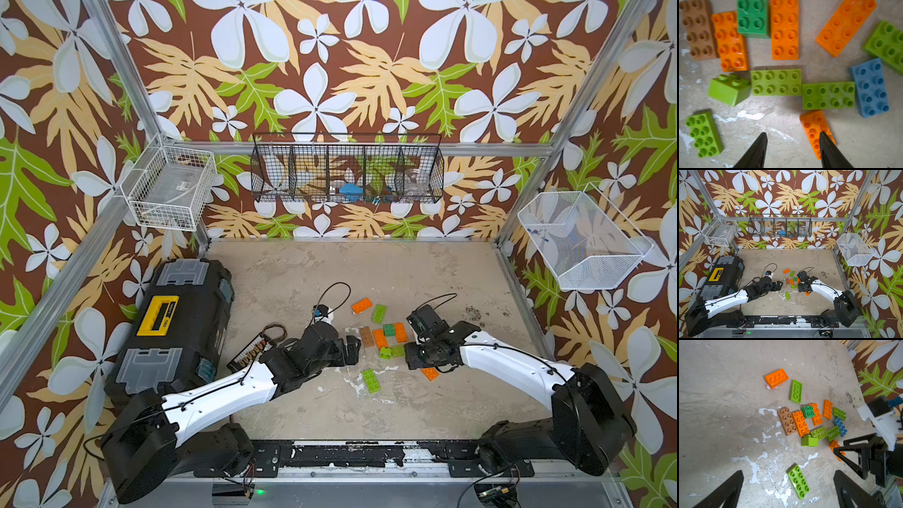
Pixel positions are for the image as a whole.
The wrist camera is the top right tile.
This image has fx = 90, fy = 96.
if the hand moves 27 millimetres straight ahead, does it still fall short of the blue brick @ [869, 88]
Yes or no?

Yes

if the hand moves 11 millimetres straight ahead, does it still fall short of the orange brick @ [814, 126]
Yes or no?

Yes

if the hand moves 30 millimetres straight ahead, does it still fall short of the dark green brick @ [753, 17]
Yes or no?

Yes

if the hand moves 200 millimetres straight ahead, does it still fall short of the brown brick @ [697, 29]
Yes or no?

No

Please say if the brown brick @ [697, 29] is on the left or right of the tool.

left

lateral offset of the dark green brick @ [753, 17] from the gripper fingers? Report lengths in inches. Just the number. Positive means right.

-1.7

